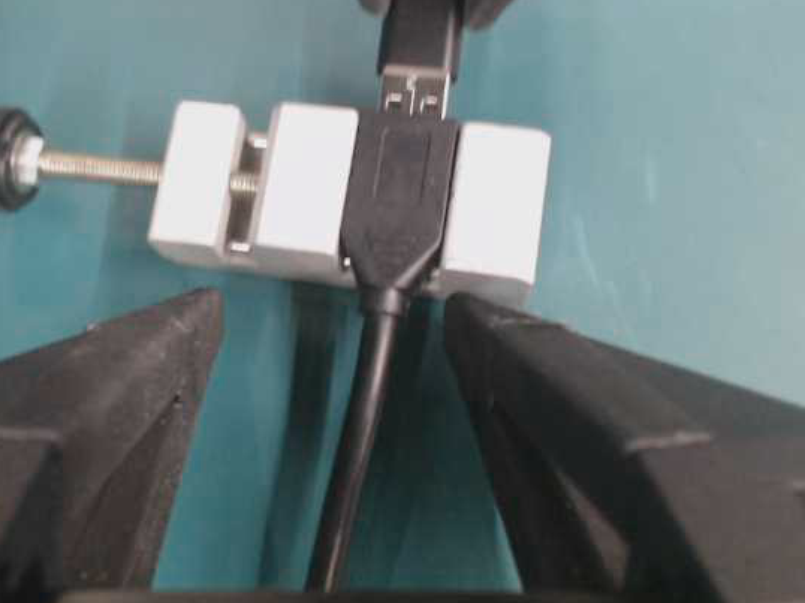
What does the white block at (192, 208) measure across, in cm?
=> 1.1 cm
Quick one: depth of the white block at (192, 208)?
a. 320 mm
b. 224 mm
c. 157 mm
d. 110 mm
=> c
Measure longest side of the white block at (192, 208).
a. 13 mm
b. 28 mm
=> b
